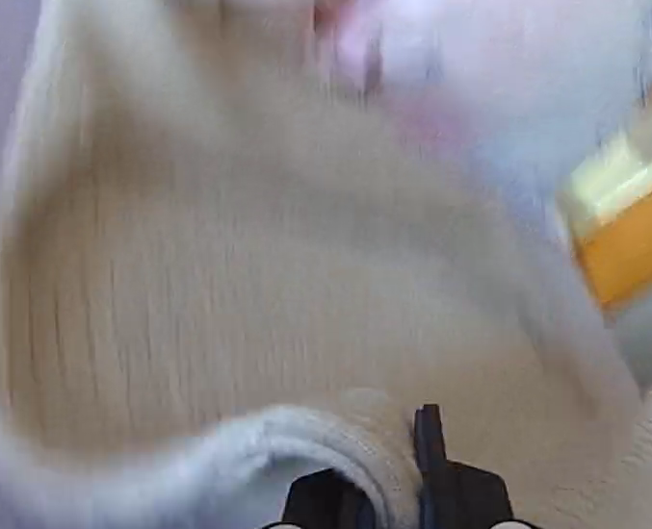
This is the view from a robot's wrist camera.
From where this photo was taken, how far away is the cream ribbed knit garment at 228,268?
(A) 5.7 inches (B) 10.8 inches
(B) 10.8 inches
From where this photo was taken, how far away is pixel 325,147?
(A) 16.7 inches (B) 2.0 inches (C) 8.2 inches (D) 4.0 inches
(A) 16.7 inches
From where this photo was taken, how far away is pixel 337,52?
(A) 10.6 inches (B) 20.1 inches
(B) 20.1 inches
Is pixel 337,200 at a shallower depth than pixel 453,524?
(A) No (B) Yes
(A) No
